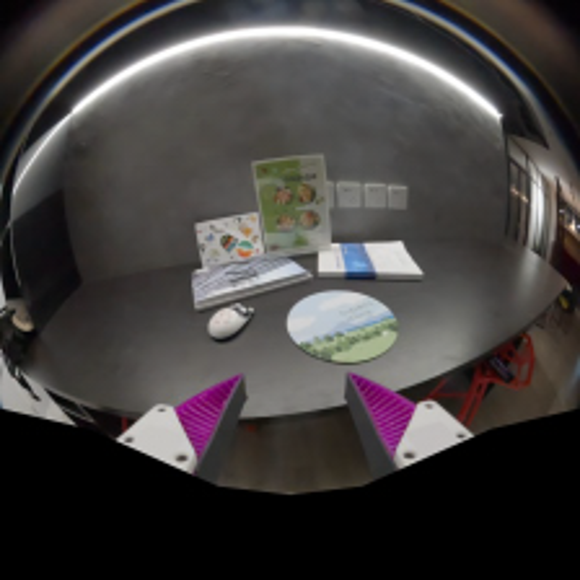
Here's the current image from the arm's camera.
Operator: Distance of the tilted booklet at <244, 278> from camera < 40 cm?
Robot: no
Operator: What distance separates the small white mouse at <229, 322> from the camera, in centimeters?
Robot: roughly 40.6 cm
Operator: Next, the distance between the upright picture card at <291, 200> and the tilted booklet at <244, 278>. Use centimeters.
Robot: roughly 27.3 cm
